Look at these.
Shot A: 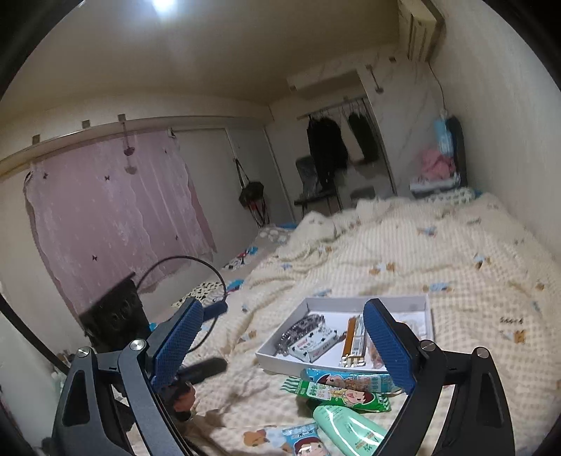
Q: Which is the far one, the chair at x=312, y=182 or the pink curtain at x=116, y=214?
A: Farther: the chair
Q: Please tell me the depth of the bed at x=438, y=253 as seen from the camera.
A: I'd estimate 0.46 metres.
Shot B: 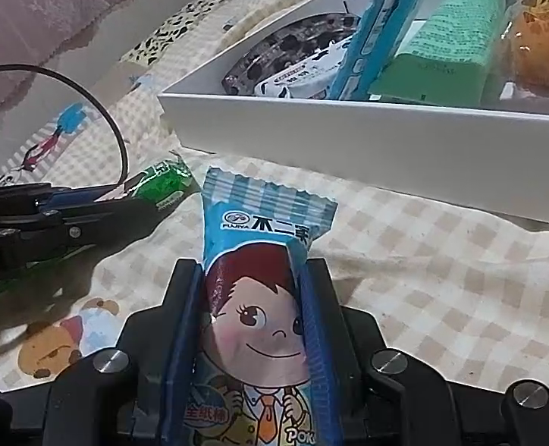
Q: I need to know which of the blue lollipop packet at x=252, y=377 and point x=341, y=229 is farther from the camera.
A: Point x=341, y=229.
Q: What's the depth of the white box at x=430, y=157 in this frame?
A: Around 0.16 metres.
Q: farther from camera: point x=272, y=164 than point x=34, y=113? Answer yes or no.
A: No.
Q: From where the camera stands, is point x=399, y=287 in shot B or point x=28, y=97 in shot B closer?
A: Pretty sure it's point x=399, y=287 in shot B.
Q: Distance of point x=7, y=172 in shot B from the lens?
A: Point x=7, y=172 in shot B sits about 1.00 metres away.
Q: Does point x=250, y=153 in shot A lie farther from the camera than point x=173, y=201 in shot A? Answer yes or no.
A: Yes.
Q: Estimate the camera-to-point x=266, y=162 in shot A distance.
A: It's 2.85 metres away.
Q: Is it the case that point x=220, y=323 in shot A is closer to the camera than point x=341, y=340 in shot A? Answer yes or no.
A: No.
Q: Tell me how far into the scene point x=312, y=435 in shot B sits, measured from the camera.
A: I'd say 0.10 metres.
